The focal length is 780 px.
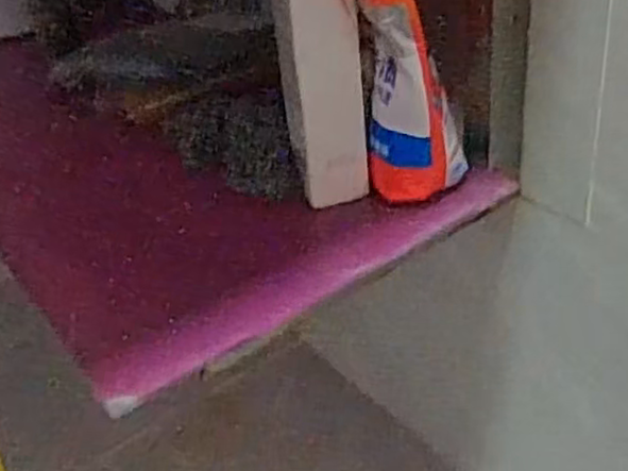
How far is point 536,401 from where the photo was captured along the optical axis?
699 millimetres

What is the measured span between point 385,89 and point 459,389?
0.436 m

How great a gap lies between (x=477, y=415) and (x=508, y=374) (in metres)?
0.094

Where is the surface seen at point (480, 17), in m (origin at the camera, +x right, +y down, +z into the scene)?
(0.105, -0.137, 0.477)

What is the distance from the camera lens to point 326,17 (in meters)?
0.452

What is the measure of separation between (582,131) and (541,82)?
0.044 meters

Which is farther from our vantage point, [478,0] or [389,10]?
[478,0]

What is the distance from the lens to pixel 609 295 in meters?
0.561

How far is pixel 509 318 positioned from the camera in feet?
2.235

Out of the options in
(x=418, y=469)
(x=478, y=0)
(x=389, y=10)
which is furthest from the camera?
(x=418, y=469)

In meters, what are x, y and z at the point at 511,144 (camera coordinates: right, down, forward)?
(0.144, -0.067, 0.557)

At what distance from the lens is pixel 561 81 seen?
1.677ft

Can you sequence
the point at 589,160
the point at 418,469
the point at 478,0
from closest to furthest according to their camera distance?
the point at 478,0 → the point at 589,160 → the point at 418,469

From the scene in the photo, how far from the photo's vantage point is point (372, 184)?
0.523 metres

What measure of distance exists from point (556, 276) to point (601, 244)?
61 millimetres

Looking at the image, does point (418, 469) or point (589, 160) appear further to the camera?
point (418, 469)

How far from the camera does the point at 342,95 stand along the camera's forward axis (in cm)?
48.3

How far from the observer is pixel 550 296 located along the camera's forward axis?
61.3 cm

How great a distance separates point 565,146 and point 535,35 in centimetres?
8.0

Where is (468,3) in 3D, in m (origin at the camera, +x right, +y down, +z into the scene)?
(0.095, -0.142, 0.466)

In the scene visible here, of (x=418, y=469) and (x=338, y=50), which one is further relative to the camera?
(x=418, y=469)

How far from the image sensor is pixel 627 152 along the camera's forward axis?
0.493 m

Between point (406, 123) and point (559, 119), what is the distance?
12.4 cm
